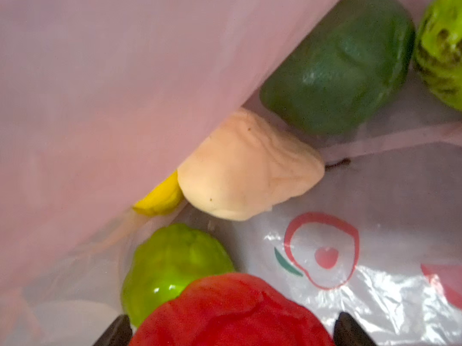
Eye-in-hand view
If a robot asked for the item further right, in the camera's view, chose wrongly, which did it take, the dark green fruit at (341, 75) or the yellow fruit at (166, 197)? the yellow fruit
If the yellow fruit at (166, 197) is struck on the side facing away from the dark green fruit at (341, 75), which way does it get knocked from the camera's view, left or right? right
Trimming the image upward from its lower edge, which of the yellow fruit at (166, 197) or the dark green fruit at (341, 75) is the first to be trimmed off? the yellow fruit
